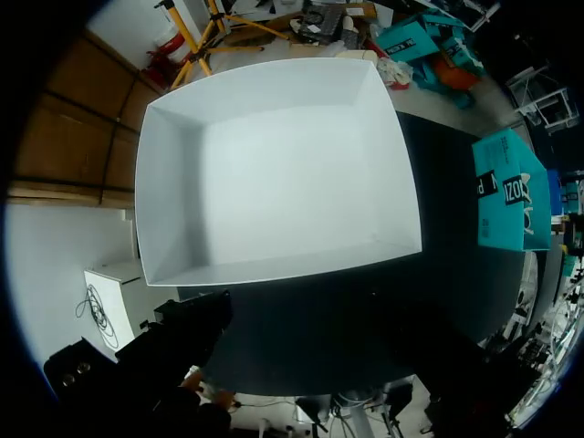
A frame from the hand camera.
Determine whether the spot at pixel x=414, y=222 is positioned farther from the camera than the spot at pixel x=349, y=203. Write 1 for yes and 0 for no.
0
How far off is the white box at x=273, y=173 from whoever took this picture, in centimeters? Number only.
34.2
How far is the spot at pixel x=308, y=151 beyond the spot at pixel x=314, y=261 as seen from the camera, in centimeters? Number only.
6.7
